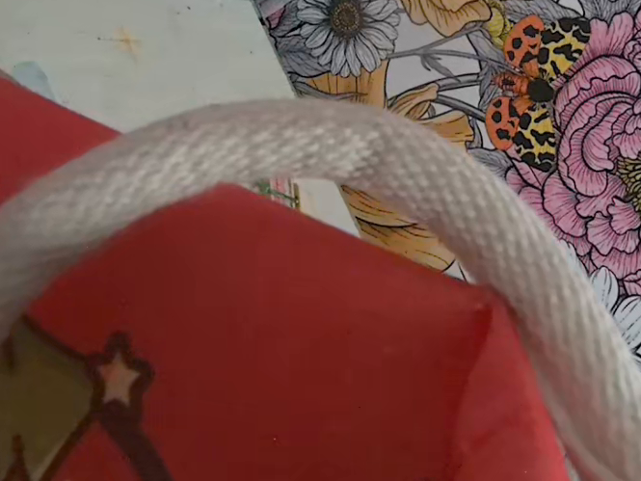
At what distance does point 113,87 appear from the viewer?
481 millimetres

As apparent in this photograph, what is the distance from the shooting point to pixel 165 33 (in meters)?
0.551

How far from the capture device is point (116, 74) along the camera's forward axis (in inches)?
19.21

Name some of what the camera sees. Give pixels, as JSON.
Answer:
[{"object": "white handle", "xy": [251, 159]}]

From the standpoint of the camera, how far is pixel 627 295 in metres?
0.662

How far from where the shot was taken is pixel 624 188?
25.08 inches

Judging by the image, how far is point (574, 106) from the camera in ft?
2.099
